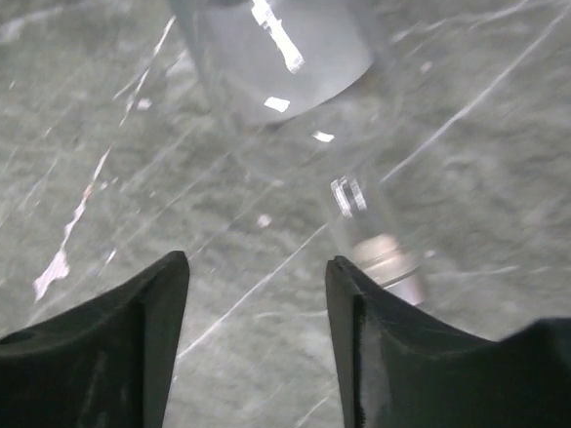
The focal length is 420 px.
[INFO] lens-to-spot at (20,294) distance: 0.285 m.
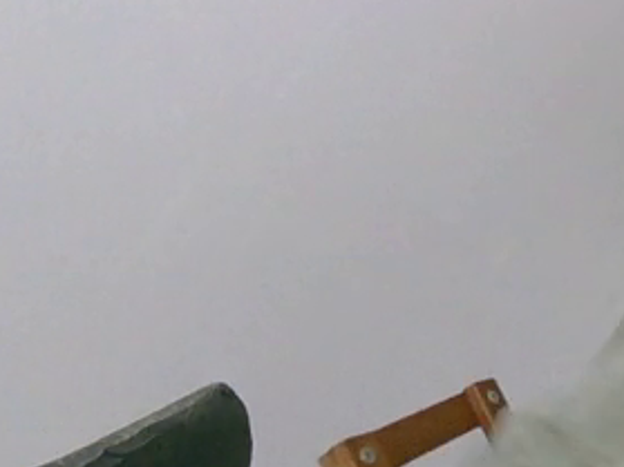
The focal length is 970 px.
[INFO] lens-to-spot at (544,217) distance: 0.686 m.
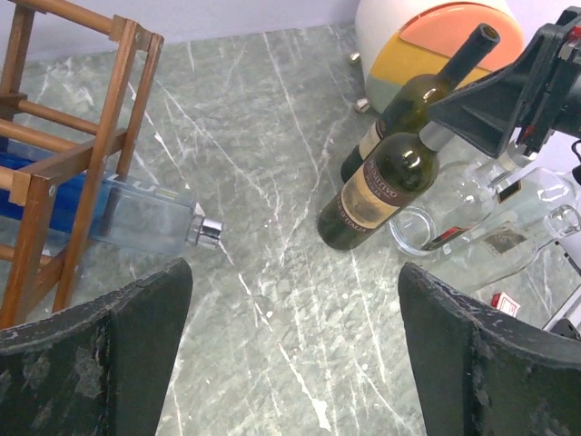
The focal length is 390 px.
[INFO] lens-to-spot at (373,260) distance: 0.580 m.
